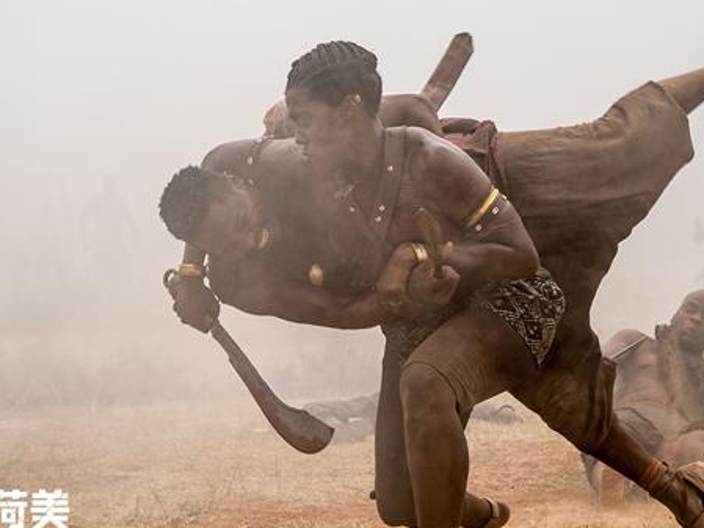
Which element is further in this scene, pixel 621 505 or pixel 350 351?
pixel 350 351

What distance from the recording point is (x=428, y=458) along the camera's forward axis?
3.87 m

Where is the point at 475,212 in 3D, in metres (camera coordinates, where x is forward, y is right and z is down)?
(3.94, 0.36, -0.15)

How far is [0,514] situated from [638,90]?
4.14m

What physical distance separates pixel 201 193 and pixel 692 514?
2.07 metres

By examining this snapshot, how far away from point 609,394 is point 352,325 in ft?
3.68

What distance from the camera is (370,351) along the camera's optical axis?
1486cm

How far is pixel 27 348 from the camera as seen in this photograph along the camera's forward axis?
55.4 ft

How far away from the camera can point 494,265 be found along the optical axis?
12.8ft

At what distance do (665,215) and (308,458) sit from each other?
44254 millimetres

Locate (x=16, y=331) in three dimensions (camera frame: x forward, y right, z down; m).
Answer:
(19.09, -4.60, 0.93)

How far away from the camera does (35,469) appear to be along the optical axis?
890 cm

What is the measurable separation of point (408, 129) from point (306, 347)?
13.8 metres

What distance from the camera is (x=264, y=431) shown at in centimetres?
1042

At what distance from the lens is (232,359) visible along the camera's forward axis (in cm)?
444

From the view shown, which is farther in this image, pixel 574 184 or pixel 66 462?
pixel 66 462

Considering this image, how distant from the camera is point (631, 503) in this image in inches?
256

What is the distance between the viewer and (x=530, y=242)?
13.0ft

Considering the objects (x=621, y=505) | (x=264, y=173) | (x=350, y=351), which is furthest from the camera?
(x=350, y=351)

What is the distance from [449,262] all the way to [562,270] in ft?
2.45

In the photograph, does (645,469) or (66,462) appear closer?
(645,469)

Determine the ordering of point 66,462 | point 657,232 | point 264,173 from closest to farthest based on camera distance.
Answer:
point 264,173 → point 66,462 → point 657,232

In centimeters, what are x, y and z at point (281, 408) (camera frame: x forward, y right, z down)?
(441, -23, 46)
